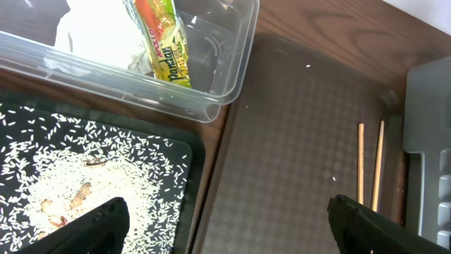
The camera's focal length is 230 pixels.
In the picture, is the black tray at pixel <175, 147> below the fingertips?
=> No.
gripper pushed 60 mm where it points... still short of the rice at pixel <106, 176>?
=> yes
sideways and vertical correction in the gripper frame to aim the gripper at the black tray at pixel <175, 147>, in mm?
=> The sideways and vertical offset from the gripper's axis to the black tray at pixel <175, 147> is 65 mm left and 80 mm down.
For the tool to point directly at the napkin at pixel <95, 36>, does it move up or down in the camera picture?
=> As shown by the wrist cam, the gripper reaches the napkin at pixel <95, 36> in aim by moving up.
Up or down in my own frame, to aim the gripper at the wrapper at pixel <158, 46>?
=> For pointing at the wrapper at pixel <158, 46>, the required vertical shift in the gripper frame is up.
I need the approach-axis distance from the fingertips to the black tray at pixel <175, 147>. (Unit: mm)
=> For the fingertips to be even with the black tray at pixel <175, 147>, the arm must advance 180 mm.
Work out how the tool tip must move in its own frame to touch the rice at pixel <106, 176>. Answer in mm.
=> In the end effector's own frame, reaching the rice at pixel <106, 176> takes a move of 141 mm left, 96 mm down and 142 mm forward.
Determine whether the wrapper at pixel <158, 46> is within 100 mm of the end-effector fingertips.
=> no
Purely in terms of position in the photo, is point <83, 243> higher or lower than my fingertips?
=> Point <83, 243> is lower in the photo.
